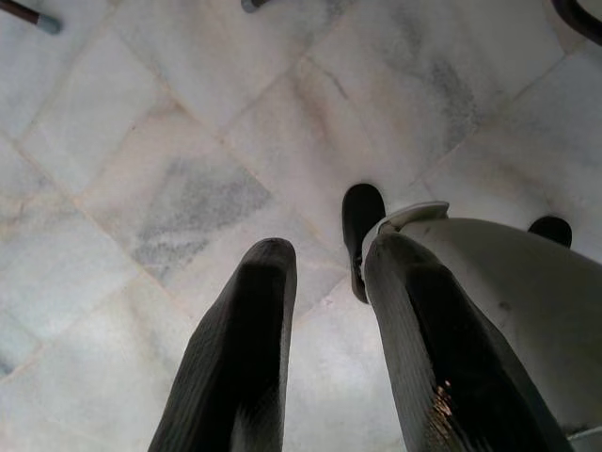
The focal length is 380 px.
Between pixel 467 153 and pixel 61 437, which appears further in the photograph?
pixel 61 437

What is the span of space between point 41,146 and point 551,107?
86.6 centimetres

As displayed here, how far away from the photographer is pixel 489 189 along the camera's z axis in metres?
0.631

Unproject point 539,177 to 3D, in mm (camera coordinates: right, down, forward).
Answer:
(391, -80, 626)

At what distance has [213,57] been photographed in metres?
0.636

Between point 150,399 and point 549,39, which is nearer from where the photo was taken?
point 549,39

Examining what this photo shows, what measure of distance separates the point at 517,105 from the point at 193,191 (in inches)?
22.02

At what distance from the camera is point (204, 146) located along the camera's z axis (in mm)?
646

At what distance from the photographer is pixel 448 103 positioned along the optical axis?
0.626m

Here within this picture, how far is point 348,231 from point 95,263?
0.448 metres

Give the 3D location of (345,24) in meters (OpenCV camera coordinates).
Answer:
(0.070, -0.332, 0.623)

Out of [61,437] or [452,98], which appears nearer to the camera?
[452,98]

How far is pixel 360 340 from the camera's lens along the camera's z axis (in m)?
0.656

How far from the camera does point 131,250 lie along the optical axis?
66.7 centimetres

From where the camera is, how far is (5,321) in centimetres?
69.1

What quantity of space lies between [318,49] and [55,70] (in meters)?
0.452

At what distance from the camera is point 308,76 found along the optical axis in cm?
63.1

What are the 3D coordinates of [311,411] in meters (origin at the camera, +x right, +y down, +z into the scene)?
(0.015, 0.326, 0.670)

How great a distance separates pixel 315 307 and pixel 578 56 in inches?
23.50

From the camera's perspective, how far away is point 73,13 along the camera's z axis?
64.3 cm

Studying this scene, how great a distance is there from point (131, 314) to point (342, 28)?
2.001ft
